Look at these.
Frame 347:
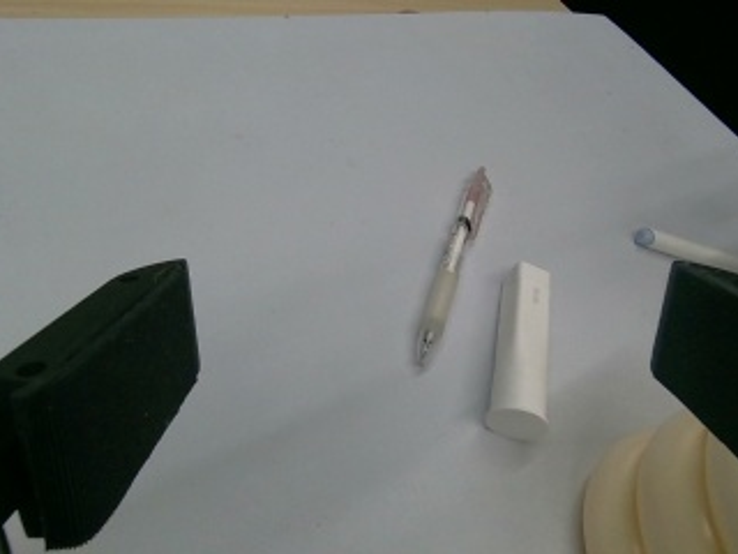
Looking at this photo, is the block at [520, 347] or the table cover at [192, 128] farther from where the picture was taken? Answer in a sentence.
When the block at [520, 347] and the table cover at [192, 128] are compared by camera distance, the farther is the table cover.
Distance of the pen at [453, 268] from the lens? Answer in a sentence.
The camera sees the pen at [453, 268] at a depth of 25.9 centimeters.
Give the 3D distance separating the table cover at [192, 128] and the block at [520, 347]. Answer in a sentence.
The Euclidean distance from the table cover at [192, 128] to the block at [520, 347] measures 20.4 centimeters.
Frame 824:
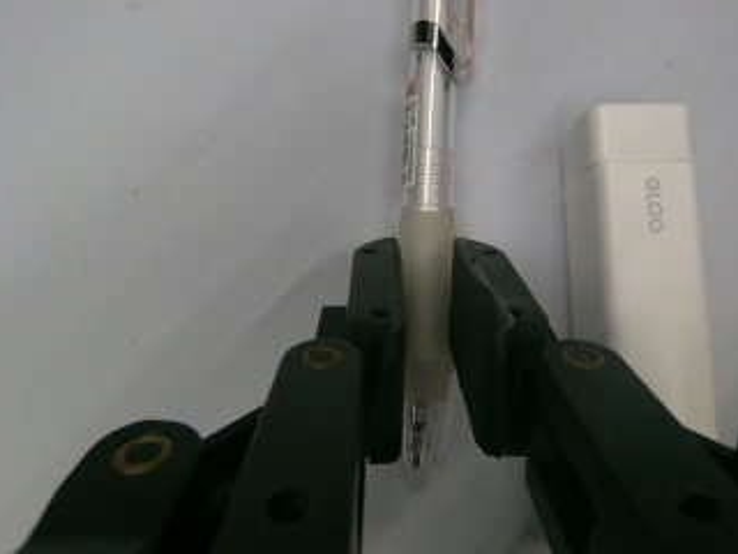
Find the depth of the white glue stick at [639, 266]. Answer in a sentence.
Looking through the camera, the white glue stick at [639, 266] is about 8.9 centimeters away.
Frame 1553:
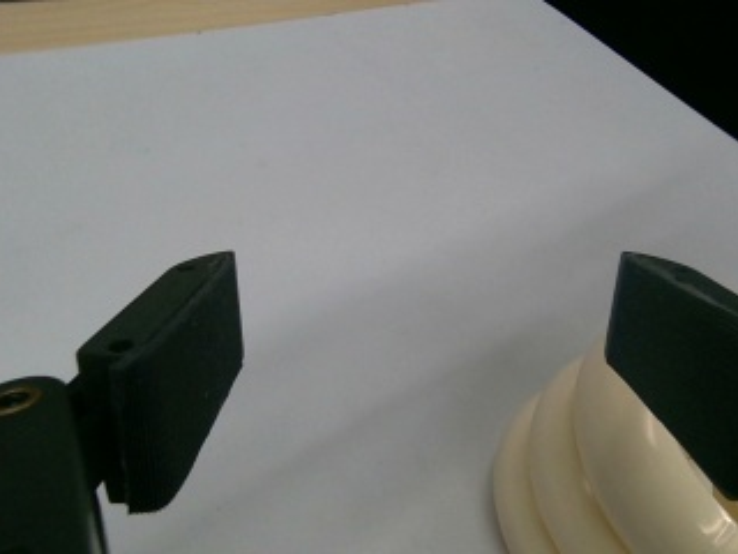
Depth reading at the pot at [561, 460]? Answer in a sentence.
The image puts the pot at [561, 460] at a depth of 16.0 centimeters.
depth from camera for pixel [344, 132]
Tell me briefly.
The distance from the camera to pixel [344, 132] is 33.6 centimeters.
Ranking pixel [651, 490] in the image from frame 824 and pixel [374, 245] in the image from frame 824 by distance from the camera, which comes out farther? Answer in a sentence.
Checking pixel [651, 490] in the image from frame 824 against pixel [374, 245] in the image from frame 824, the farther from the camera turns out to be pixel [374, 245] in the image from frame 824.
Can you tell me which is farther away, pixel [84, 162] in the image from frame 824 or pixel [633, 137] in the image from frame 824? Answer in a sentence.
Of pixel [84, 162] in the image from frame 824 and pixel [633, 137] in the image from frame 824, the more distant from the viewpoint is pixel [84, 162] in the image from frame 824.
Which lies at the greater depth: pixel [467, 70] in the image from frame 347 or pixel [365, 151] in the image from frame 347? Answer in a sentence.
Between pixel [467, 70] in the image from frame 347 and pixel [365, 151] in the image from frame 347, the more distant from the lens is pixel [467, 70] in the image from frame 347.
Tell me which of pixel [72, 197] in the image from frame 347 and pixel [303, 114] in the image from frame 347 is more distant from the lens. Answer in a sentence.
Of pixel [72, 197] in the image from frame 347 and pixel [303, 114] in the image from frame 347, the more remote from the camera is pixel [303, 114] in the image from frame 347.
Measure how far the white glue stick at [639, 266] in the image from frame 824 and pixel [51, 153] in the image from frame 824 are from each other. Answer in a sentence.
The real-world distance between the white glue stick at [639, 266] in the image from frame 824 and pixel [51, 153] in the image from frame 824 is approximately 13.2 centimeters.
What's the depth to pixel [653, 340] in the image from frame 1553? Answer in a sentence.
Pixel [653, 340] in the image from frame 1553 lies at roughly 8.9 centimeters from the camera.
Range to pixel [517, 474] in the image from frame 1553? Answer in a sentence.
The z-distance from the camera to pixel [517, 474] in the image from frame 1553 is 18.8 centimeters.
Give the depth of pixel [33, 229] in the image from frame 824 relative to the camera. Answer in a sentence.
In camera coordinates, pixel [33, 229] in the image from frame 824 has a depth of 12.0 centimeters.
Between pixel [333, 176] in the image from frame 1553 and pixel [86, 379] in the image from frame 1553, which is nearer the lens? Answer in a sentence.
Of pixel [86, 379] in the image from frame 1553 and pixel [333, 176] in the image from frame 1553, the camera is closer to pixel [86, 379] in the image from frame 1553.
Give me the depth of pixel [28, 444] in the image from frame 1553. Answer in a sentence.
The image puts pixel [28, 444] in the image from frame 1553 at a depth of 5.7 centimeters.
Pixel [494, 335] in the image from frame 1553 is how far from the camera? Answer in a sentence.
The image puts pixel [494, 335] in the image from frame 1553 at a depth of 26.2 centimeters.
